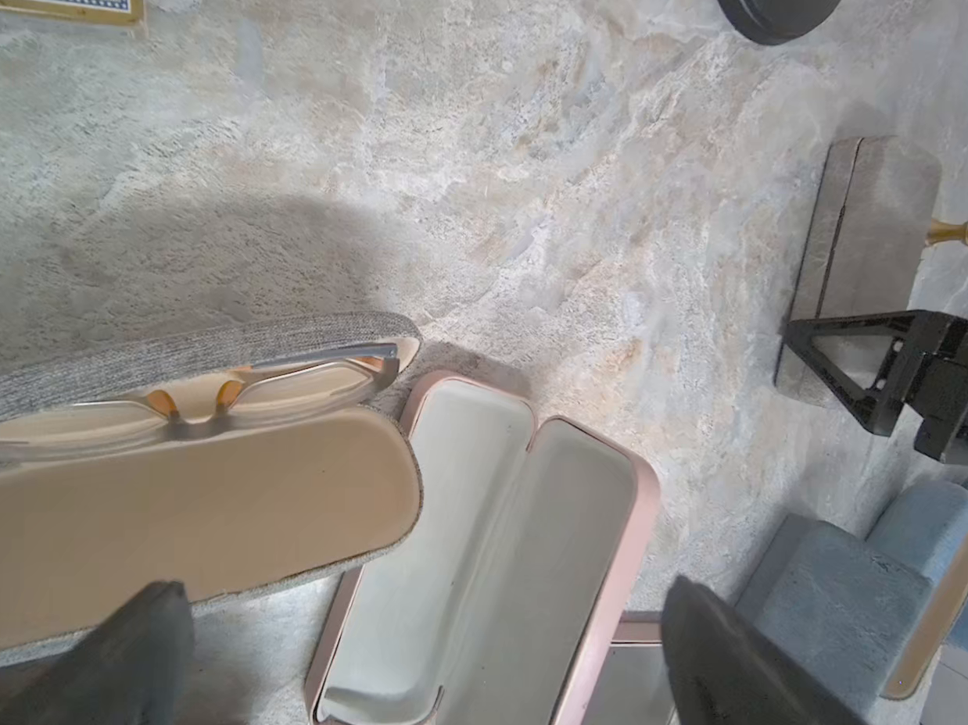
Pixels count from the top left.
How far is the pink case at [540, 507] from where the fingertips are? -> 6.2 in
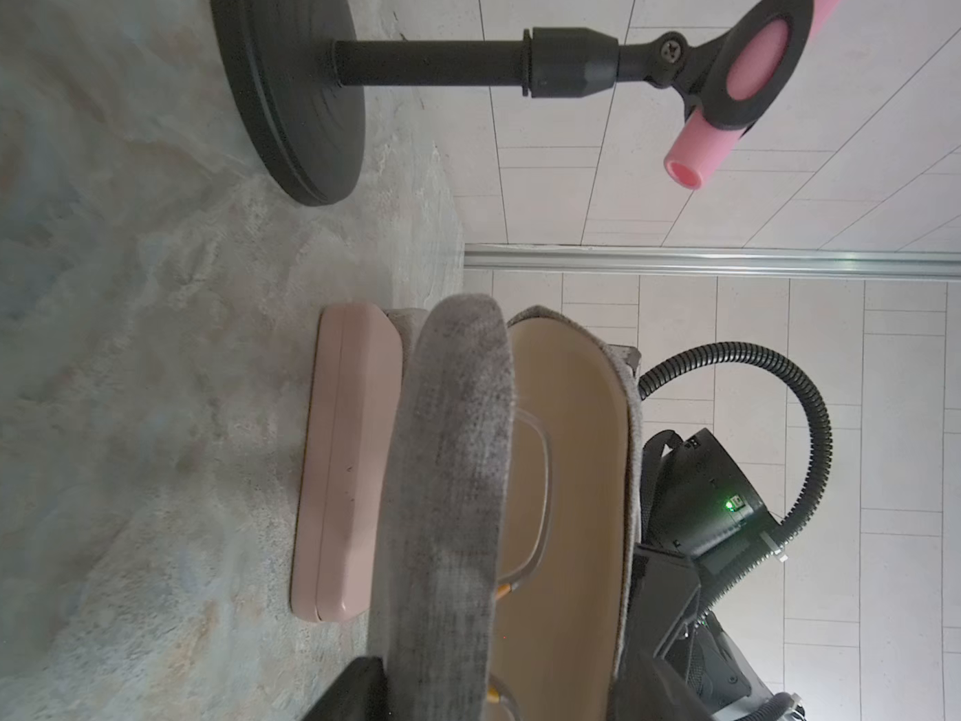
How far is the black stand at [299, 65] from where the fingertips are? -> 8.9 in
